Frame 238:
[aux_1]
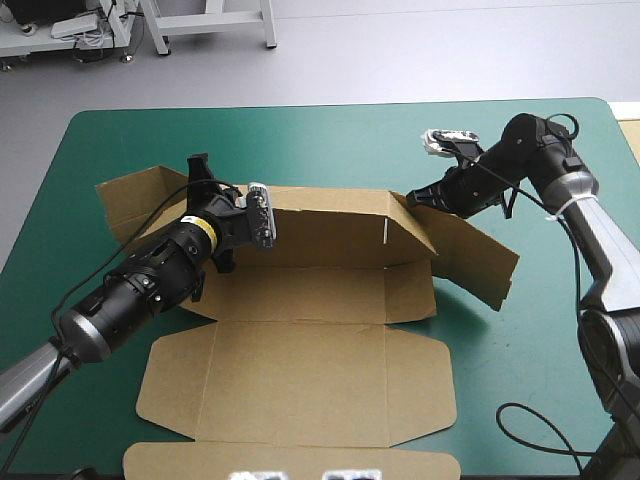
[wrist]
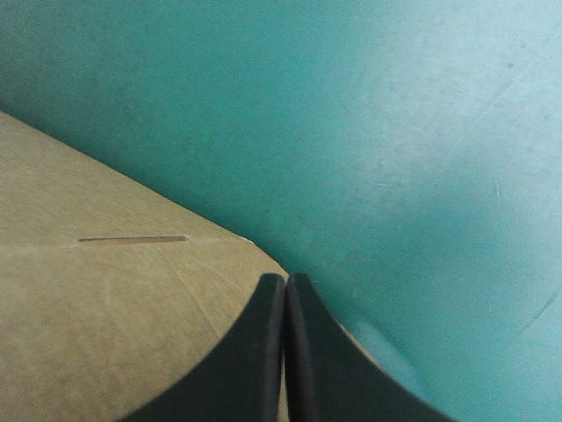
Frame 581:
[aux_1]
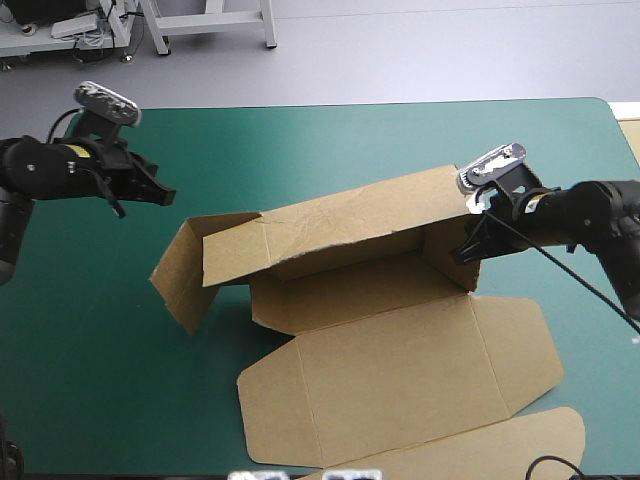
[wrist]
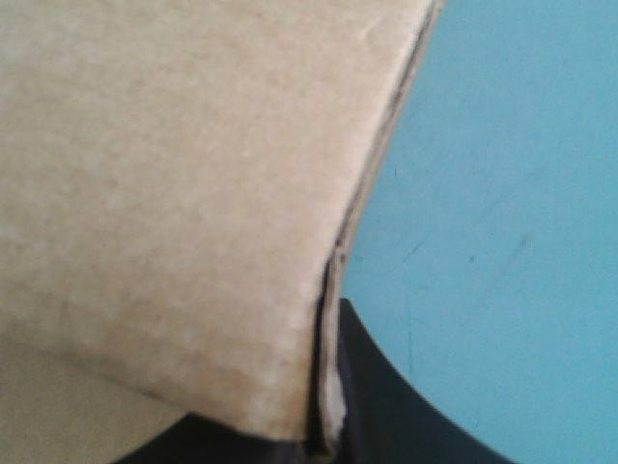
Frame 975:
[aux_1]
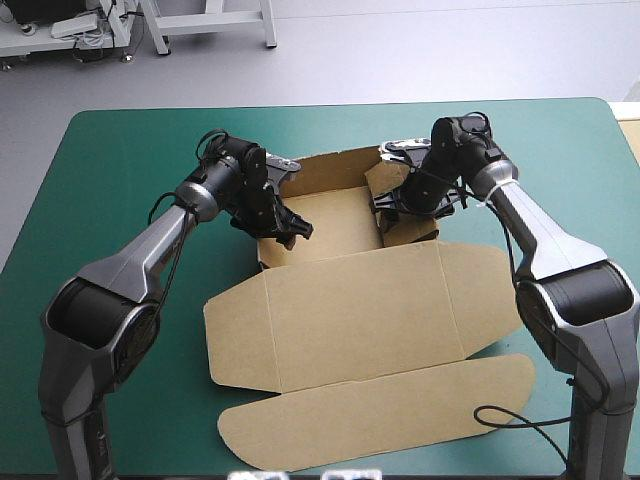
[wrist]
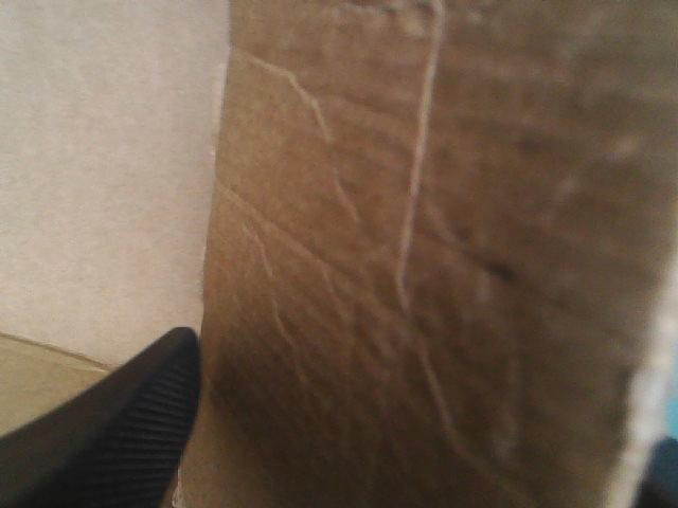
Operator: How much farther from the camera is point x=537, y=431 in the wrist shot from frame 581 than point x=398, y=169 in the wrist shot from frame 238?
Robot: 7.5 cm
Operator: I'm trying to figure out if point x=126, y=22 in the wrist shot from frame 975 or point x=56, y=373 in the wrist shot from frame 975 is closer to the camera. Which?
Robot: point x=126, y=22 in the wrist shot from frame 975
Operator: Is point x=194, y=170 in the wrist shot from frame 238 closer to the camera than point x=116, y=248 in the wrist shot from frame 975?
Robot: no
